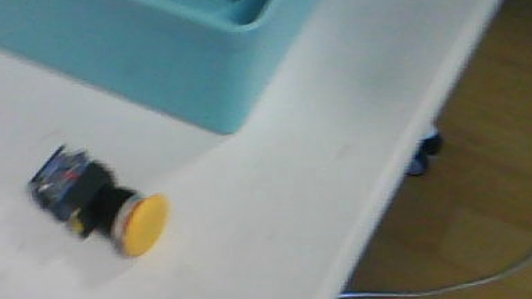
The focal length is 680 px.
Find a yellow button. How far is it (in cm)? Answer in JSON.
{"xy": [147, 218], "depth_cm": 38.8}
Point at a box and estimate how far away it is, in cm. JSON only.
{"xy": [74, 3], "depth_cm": 40.5}
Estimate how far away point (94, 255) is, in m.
0.402
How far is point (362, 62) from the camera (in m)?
0.463
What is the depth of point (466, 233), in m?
1.312
